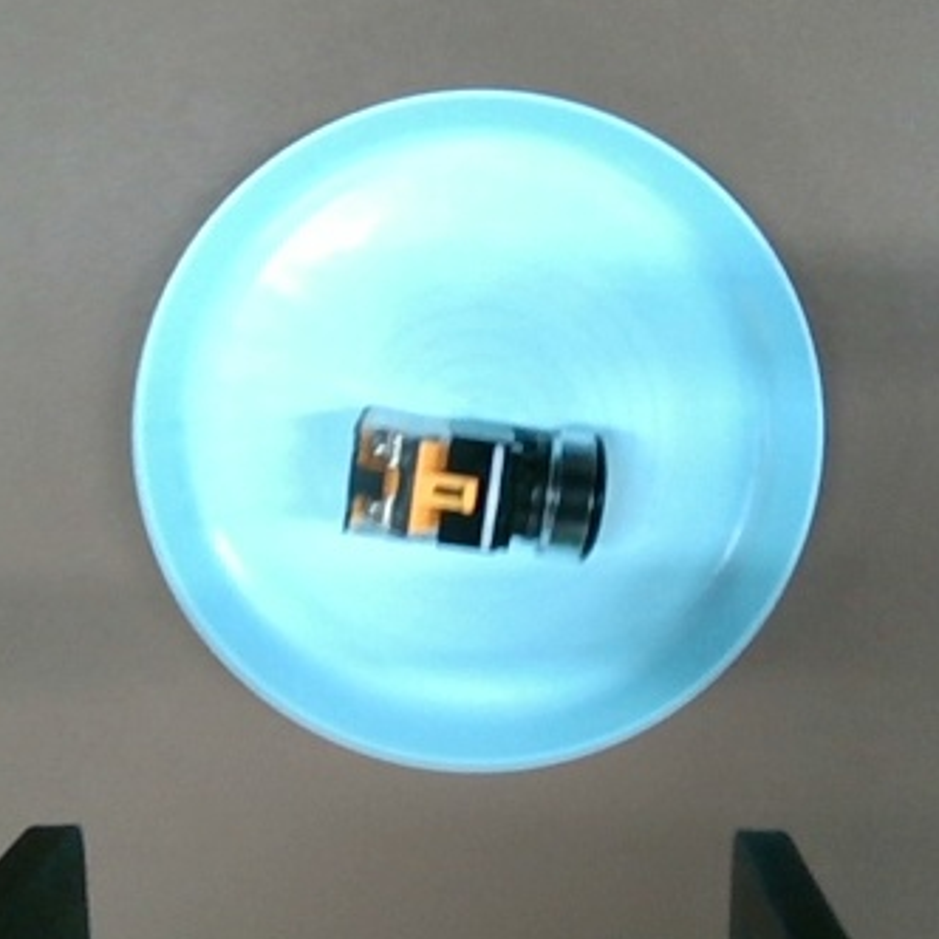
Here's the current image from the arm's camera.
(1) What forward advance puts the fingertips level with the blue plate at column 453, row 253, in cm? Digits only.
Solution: 14.3
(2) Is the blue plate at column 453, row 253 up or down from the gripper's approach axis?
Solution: up
